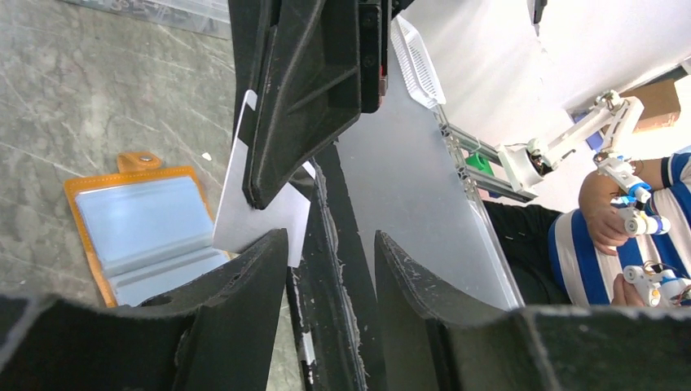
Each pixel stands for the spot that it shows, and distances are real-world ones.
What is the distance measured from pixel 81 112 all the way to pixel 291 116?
0.27 meters

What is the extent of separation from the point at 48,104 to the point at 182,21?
7.73 inches

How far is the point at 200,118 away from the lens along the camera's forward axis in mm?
386

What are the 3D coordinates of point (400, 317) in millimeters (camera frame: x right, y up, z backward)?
(14, -30, -87)

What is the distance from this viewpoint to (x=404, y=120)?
74.2 cm

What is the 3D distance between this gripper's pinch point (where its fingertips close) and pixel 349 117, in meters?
0.06

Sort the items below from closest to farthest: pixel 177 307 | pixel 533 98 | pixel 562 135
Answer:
pixel 177 307 → pixel 562 135 → pixel 533 98

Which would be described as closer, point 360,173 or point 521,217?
point 360,173

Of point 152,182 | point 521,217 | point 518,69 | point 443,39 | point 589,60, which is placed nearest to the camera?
point 152,182

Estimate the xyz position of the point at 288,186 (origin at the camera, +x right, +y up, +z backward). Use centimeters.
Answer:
(-2.5, 0.5, -15.8)

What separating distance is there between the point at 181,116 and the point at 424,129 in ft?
1.83

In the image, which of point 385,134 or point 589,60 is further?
point 589,60

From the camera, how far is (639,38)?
62.99 inches

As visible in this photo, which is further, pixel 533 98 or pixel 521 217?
pixel 533 98

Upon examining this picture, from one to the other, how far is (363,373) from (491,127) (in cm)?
195.2

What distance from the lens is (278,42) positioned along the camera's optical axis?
0.404 ft

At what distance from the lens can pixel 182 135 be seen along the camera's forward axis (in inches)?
14.21

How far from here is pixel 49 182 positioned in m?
0.26

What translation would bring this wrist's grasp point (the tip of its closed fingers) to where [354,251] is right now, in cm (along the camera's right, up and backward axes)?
(1.8, -5.1, -30.0)

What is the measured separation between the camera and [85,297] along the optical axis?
0.25 meters

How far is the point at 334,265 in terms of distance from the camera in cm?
41.8

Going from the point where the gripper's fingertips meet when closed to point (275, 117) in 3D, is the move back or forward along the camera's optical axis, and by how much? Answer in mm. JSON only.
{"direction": "back", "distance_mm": 28}

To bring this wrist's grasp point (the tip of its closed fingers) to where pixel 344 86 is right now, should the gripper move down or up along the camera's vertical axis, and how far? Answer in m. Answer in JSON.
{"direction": "up", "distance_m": 0.069}

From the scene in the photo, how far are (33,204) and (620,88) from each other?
264.2 centimetres

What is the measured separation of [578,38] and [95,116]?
1.78m

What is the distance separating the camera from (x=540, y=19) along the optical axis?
0.61 metres

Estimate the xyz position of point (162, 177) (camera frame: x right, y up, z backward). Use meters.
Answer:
(-0.162, 0.018, -0.312)
